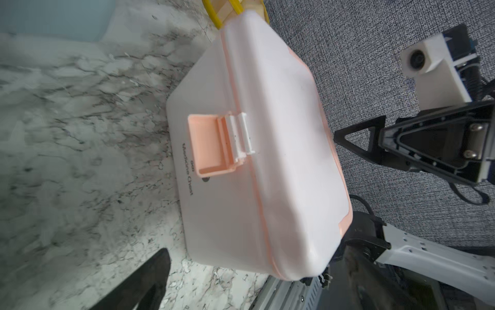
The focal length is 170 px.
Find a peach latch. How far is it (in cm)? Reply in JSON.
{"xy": [220, 142], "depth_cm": 13.2}
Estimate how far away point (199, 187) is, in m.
0.173
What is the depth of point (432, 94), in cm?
18.9
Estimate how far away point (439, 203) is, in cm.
51.1
